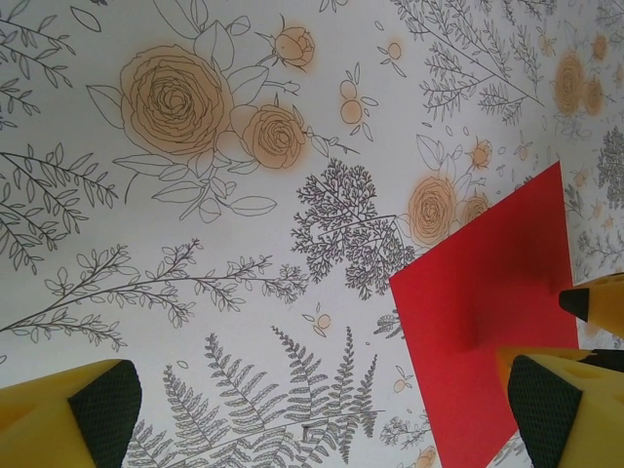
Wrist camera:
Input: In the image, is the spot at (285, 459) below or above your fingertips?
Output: below
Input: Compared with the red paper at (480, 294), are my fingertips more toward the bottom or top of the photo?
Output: bottom
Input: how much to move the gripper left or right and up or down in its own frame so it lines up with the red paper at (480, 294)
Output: right: 10.8 centimeters / down: 7.6 centimeters
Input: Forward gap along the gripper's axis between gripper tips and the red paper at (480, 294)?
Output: 14.2 centimeters
